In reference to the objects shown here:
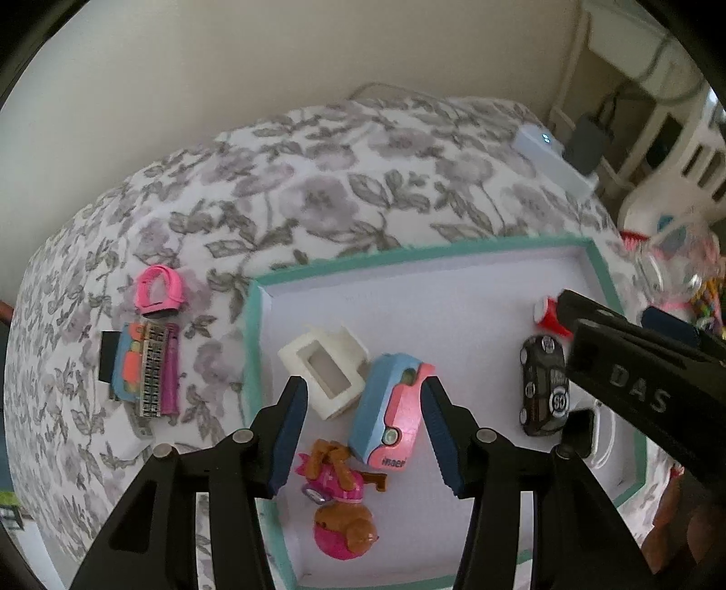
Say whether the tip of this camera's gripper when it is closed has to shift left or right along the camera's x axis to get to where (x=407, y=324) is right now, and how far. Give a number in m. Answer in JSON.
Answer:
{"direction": "right", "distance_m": 0.033}

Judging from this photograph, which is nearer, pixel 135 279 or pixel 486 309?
pixel 486 309

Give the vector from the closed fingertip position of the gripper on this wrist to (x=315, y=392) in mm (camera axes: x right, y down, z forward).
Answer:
(-28, 13, 30)

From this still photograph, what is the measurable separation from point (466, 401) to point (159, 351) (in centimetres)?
24.6

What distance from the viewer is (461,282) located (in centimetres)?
20.8

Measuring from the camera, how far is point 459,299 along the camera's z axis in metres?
0.20

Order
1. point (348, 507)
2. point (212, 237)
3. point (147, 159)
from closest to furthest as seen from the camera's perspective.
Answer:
point (348, 507)
point (212, 237)
point (147, 159)

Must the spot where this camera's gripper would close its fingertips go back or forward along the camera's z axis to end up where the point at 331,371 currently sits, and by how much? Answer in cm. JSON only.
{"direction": "forward", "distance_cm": 4.1}

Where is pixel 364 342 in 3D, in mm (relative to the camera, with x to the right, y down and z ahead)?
(1, 22, 198)

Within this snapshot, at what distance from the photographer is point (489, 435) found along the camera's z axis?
0.227 feet

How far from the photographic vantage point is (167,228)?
0.852 ft

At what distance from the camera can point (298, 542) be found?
14.7cm

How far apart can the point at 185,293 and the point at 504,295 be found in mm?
281

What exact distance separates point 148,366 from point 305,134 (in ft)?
1.02

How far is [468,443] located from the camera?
2.67 inches

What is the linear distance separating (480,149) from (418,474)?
0.34 meters

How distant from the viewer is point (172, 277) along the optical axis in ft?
0.69

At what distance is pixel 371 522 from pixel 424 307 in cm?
15.2

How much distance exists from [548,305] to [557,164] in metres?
0.20

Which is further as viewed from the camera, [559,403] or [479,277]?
[479,277]

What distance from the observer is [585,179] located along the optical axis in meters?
0.22

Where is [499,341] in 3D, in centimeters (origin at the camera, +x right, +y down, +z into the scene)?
(10.2, 2.2, 19.0)

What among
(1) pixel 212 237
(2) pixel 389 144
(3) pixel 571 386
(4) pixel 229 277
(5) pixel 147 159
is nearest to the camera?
(3) pixel 571 386

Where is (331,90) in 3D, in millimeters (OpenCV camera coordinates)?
(-47, -338, 325)

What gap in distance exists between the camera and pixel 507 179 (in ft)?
0.82

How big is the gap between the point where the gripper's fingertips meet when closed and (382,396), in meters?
0.03

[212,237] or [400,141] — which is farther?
[400,141]
